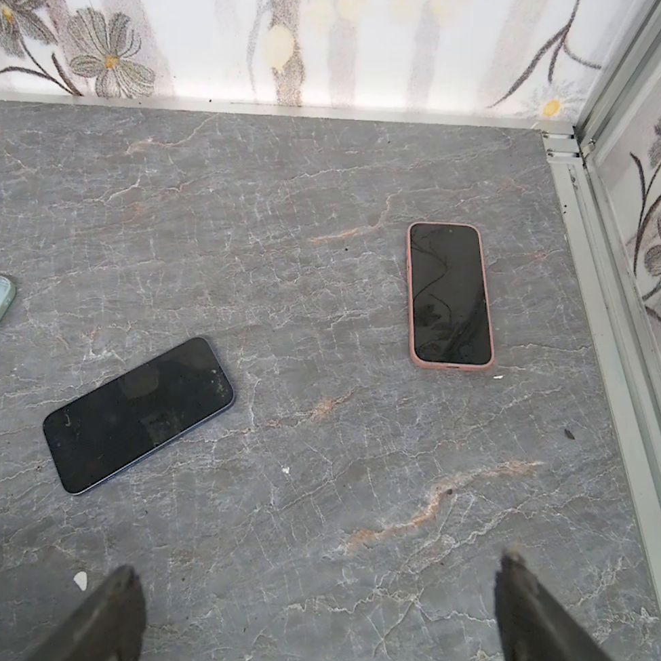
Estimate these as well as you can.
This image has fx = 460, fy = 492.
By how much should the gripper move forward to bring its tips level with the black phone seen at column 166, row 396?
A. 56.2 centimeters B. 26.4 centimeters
B.
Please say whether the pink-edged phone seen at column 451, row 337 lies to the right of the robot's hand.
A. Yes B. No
A.
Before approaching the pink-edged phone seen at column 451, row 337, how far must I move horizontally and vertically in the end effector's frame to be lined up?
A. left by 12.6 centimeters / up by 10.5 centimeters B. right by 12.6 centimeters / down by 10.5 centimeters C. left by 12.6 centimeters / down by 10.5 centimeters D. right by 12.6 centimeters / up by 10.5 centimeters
B.
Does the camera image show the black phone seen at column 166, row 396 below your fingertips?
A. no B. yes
A.
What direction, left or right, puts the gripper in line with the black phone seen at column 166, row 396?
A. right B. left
B.
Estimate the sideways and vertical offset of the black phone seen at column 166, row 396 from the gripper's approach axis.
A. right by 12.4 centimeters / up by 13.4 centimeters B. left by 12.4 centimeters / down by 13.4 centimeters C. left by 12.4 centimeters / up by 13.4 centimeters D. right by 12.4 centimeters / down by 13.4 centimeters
B.
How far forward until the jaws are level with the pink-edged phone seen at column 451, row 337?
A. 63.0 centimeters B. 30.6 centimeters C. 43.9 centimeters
B.
